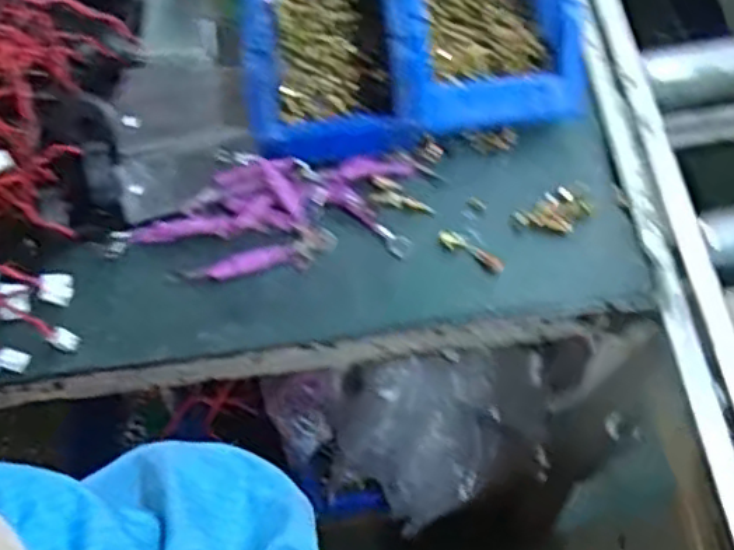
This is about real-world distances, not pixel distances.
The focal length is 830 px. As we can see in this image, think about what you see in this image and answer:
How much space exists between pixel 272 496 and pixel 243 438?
426mm

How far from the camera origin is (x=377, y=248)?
0.516 m

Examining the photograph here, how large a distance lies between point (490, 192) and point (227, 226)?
6.53 inches

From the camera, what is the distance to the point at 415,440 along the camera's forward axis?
2.394 ft

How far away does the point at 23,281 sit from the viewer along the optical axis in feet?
1.634

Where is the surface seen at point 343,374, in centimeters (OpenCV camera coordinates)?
(-2.2, 9.5, 79.9)

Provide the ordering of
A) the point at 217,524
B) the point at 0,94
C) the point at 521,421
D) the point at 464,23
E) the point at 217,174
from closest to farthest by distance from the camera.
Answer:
the point at 217,524 < the point at 0,94 < the point at 217,174 < the point at 464,23 < the point at 521,421

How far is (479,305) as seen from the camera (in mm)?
507

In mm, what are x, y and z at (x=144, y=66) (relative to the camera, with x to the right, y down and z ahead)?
(-150, -142, 574)

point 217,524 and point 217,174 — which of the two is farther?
point 217,174

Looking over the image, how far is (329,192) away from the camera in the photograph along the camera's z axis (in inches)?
20.70

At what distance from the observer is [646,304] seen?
49.0 cm

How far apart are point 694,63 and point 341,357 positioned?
36.4 cm

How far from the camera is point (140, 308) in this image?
1.664 ft

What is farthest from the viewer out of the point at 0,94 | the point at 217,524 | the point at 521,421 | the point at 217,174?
the point at 521,421

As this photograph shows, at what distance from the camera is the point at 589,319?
49.2 centimetres

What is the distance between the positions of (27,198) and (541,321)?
0.317 meters

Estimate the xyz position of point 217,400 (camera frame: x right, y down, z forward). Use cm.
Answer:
(-14.5, 12.3, 82.8)

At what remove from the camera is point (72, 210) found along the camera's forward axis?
526mm

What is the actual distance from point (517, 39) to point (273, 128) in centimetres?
17.7

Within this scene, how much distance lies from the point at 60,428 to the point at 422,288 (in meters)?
0.484

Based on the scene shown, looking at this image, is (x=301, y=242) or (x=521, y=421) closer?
(x=301, y=242)
